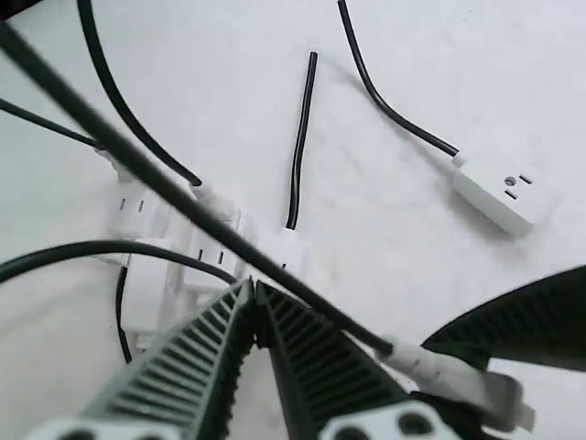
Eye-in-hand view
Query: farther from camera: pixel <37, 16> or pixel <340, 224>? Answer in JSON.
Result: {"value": "pixel <37, 16>"}
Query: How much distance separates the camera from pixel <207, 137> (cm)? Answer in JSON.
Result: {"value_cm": 23.5}
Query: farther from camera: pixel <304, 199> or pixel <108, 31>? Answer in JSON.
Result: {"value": "pixel <108, 31>"}
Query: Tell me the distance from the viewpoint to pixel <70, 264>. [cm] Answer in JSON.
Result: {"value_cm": 23.6}
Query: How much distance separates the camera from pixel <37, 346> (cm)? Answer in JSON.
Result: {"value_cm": 22.7}
